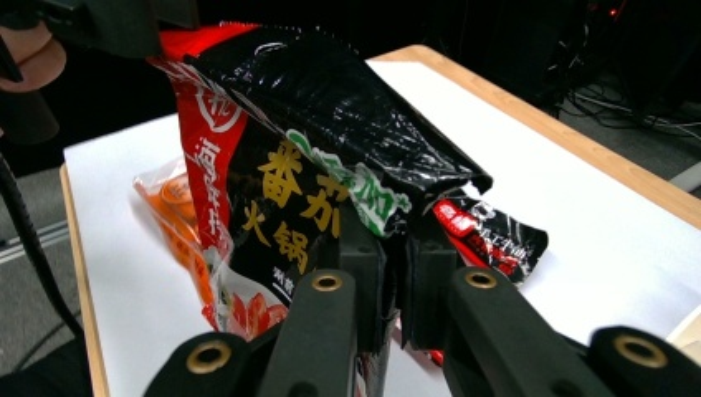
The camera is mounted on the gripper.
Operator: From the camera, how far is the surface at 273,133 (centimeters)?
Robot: 11.2 centimetres
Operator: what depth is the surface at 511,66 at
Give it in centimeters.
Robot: 149.2 centimetres
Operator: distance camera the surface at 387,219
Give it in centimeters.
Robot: 8.2 centimetres
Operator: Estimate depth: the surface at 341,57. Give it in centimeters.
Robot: 10.3 centimetres
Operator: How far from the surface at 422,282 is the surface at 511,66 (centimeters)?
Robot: 166.2 centimetres
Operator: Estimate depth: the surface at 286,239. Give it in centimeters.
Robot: 12.6 centimetres
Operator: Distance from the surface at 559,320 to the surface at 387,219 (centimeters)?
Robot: 27.5 centimetres
